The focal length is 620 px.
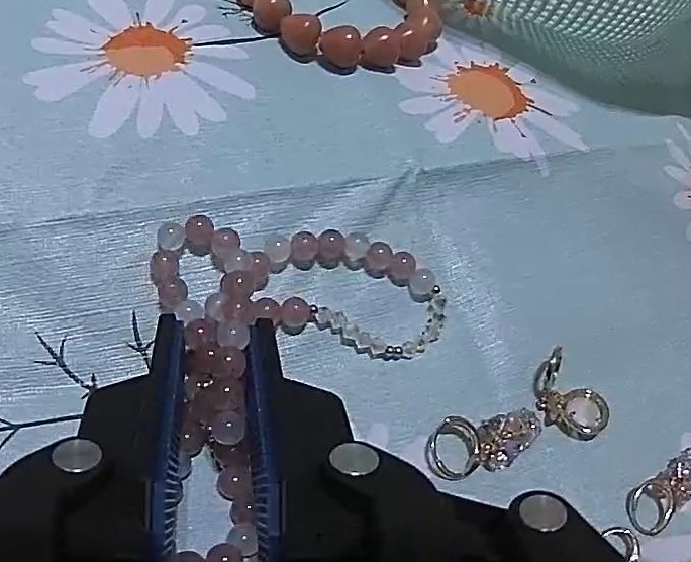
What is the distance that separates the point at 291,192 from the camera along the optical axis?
143 millimetres

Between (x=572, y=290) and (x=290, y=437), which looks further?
(x=572, y=290)

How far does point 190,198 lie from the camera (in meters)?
0.134

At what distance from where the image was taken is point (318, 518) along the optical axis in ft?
0.237

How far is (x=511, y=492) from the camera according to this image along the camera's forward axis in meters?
0.121

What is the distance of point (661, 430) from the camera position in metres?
0.139

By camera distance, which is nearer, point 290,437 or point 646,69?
point 290,437

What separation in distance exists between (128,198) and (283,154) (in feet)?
0.129

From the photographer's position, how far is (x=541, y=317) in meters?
0.146

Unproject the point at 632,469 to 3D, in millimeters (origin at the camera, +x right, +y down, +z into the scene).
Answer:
(69, 45, 131)

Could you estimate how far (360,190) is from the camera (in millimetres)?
149

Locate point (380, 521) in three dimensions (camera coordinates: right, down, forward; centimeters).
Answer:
(0.5, 2.8, 6.9)

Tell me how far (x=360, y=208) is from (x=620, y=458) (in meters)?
0.087

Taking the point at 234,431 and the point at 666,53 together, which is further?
the point at 666,53

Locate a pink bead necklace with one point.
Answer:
[294,281]

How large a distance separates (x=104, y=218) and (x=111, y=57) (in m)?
0.052

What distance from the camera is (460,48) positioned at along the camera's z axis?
0.195 m

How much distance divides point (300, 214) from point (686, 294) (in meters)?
0.118
